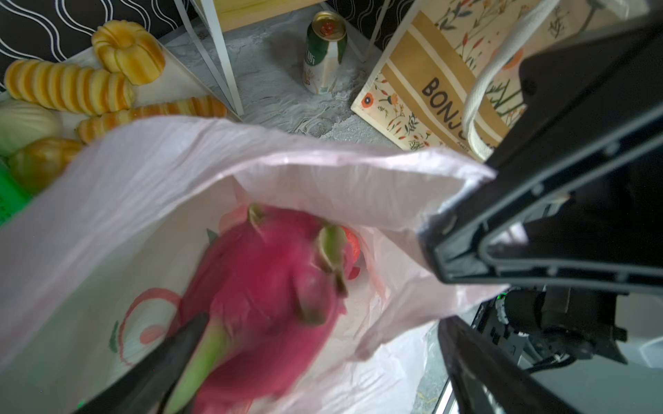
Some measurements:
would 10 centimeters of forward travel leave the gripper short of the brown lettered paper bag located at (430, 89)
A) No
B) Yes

B

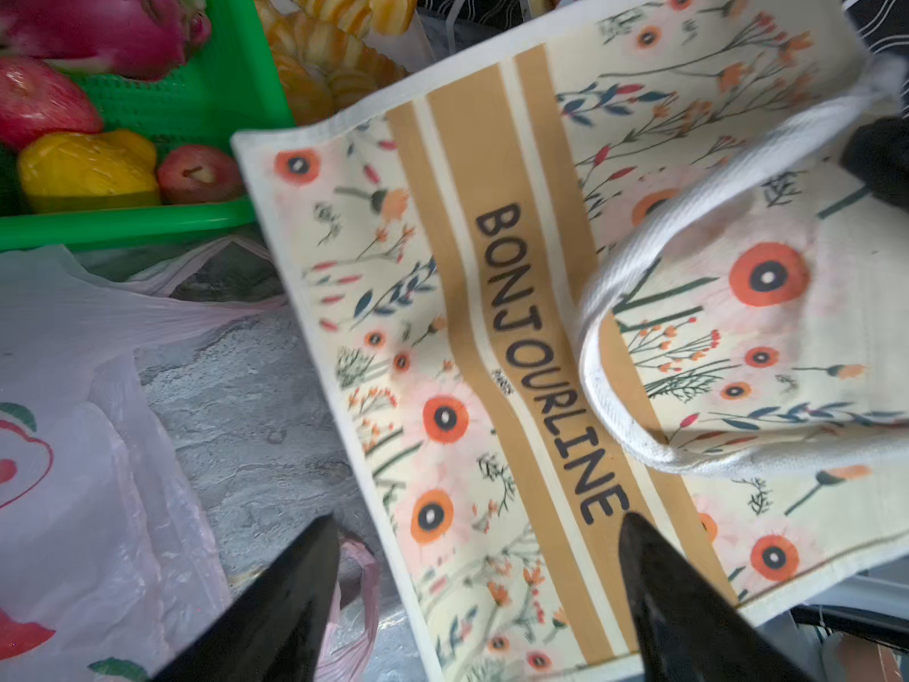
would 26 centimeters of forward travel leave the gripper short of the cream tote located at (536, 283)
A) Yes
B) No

B

